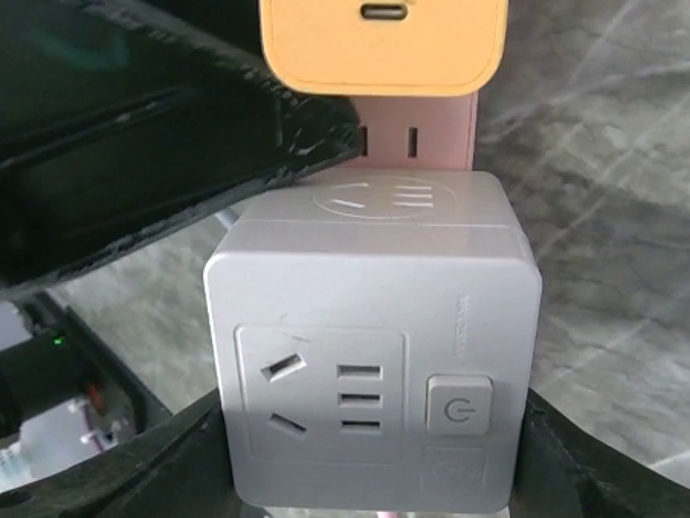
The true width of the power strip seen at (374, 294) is 57 mm.
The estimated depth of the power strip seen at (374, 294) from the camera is 103 mm.
